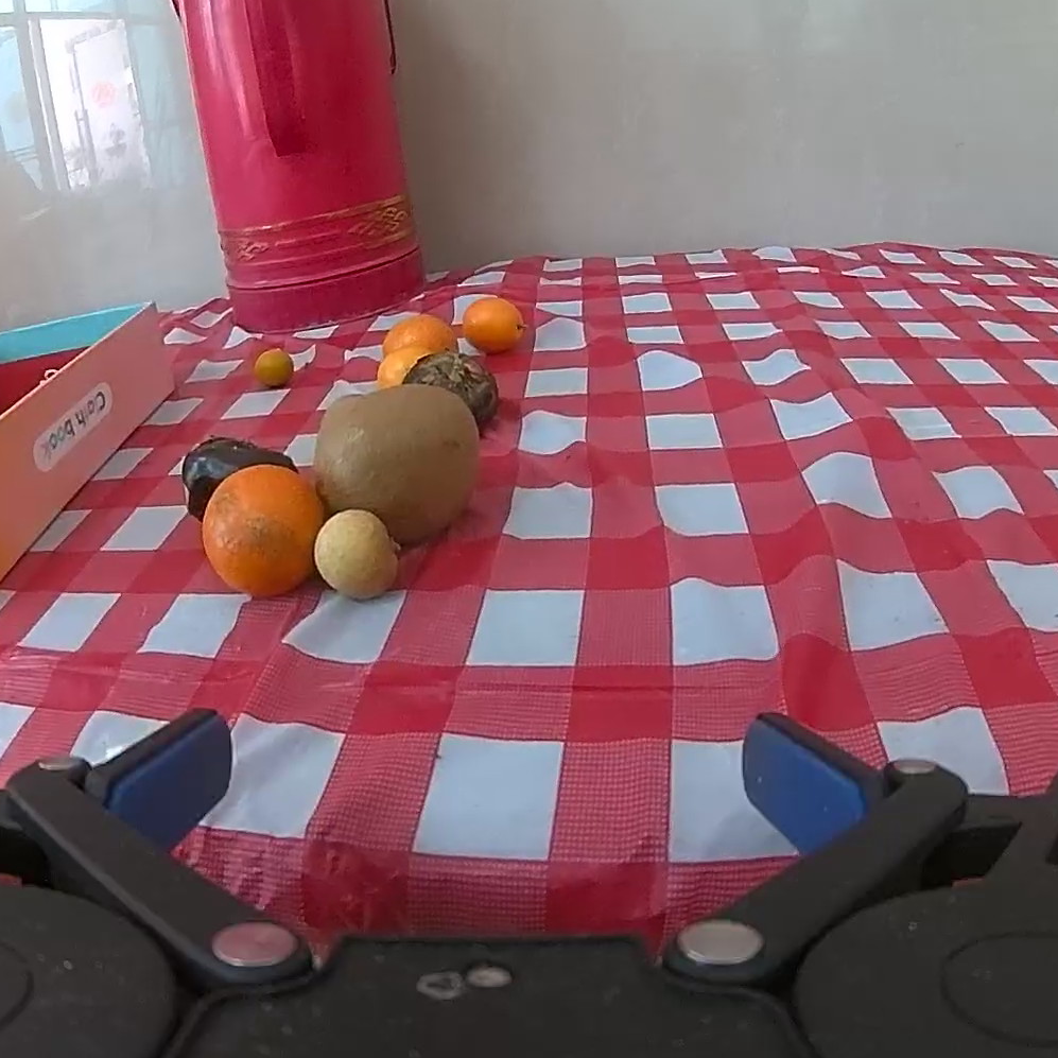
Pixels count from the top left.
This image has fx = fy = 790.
the small pale longan real width - 3 cm
greater camera distance (the small pale longan, the lone kumquat) - the lone kumquat
the brown kiwi or the tall red thermos in front - the brown kiwi
